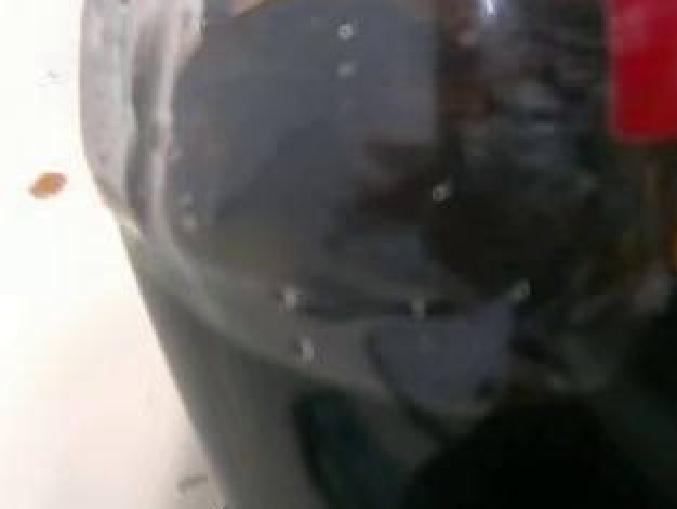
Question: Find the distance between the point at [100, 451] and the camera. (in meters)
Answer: 0.160 meters

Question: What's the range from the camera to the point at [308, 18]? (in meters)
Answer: 0.135 meters

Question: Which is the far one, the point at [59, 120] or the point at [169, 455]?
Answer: the point at [59, 120]

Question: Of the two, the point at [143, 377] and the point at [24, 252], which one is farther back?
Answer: the point at [24, 252]

